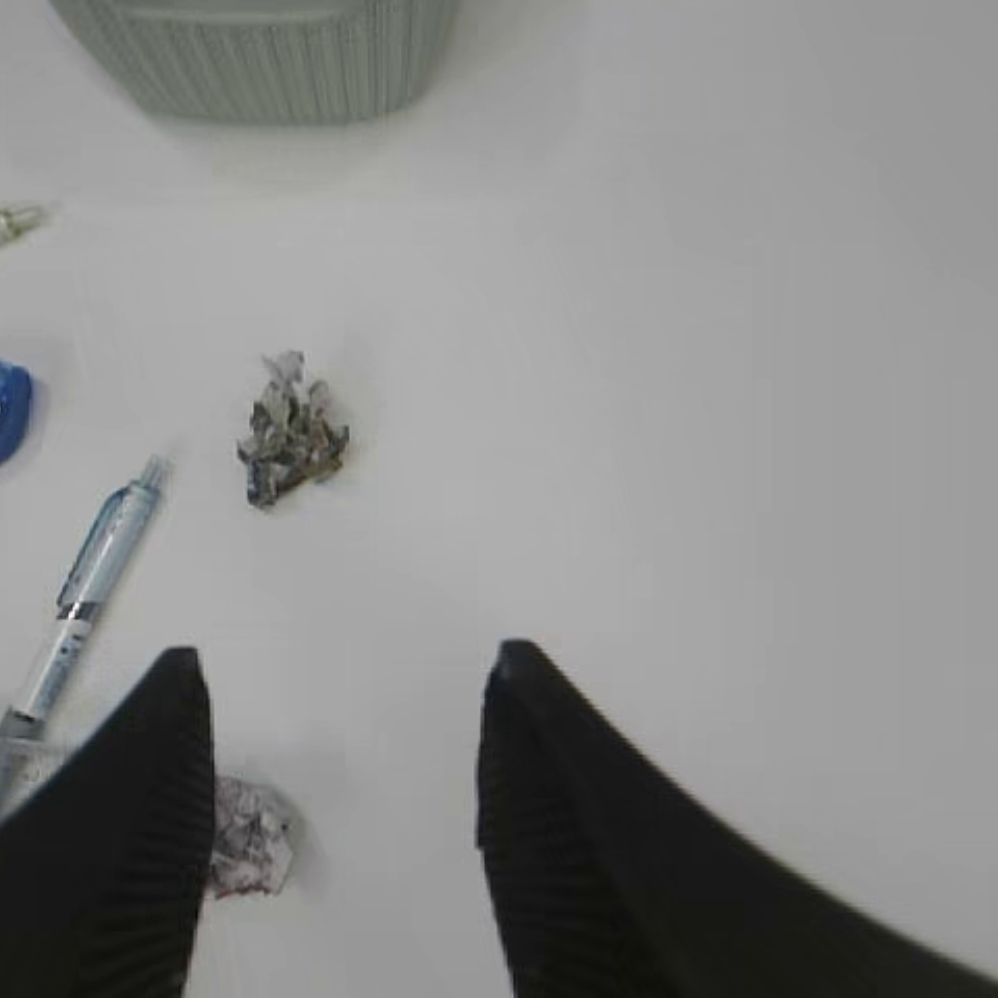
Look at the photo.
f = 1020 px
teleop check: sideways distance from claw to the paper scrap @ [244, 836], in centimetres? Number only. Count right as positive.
-2.6

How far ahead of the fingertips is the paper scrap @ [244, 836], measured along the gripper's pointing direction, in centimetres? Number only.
13.3

